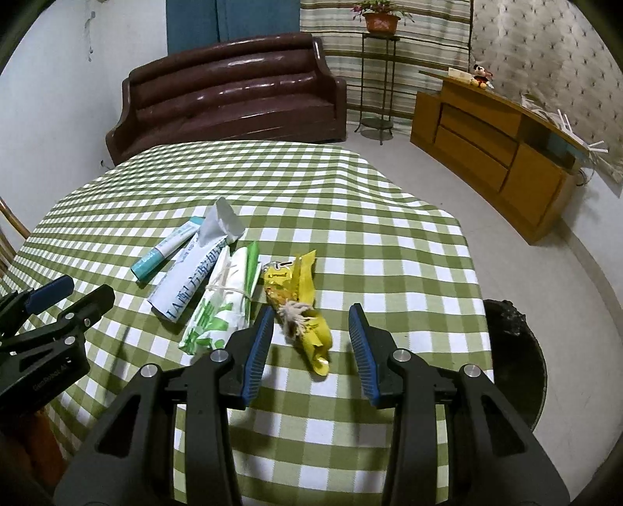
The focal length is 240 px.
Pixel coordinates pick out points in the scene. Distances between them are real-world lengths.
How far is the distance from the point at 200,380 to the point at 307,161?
0.340 metres

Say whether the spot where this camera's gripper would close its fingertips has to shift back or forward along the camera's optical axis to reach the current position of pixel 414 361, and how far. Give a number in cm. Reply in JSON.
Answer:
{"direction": "back", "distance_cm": 5.7}

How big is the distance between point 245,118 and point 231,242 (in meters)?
1.600

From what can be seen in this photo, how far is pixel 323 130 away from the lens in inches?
66.81

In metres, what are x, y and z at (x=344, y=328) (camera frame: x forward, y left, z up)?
(0.147, -0.021, -0.049)

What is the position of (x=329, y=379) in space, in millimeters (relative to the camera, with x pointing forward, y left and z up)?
(125, -10, -74)

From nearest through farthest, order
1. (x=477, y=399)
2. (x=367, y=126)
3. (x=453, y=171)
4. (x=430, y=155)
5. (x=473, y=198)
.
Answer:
(x=477, y=399), (x=473, y=198), (x=453, y=171), (x=430, y=155), (x=367, y=126)

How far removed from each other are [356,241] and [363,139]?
1947 mm

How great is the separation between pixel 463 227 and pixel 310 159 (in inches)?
42.83

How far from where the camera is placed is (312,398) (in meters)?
0.117

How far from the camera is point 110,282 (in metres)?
0.178

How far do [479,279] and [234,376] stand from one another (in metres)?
1.092

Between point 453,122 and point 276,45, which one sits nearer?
point 453,122

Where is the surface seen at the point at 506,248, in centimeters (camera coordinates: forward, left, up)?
(97.2, -103.3, 1.4)

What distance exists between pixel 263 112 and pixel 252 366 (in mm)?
1760

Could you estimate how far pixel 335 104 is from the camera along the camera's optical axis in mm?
1572

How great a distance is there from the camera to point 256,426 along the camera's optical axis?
10.5cm

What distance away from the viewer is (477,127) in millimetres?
1110

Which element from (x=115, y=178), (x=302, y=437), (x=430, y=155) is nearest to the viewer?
(x=302, y=437)

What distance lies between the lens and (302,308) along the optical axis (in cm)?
13.5

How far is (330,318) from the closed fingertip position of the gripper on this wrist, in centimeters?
2.7

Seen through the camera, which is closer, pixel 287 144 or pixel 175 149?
pixel 287 144

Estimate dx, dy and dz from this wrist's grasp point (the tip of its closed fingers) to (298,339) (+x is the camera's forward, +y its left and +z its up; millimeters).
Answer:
(15, 10, -19)

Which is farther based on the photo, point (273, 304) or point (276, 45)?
point (276, 45)

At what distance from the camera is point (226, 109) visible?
156.1 centimetres

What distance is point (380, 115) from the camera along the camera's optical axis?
6.099 ft

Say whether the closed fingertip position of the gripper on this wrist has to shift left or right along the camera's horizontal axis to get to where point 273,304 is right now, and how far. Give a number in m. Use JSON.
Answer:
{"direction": "left", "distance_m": 0.026}
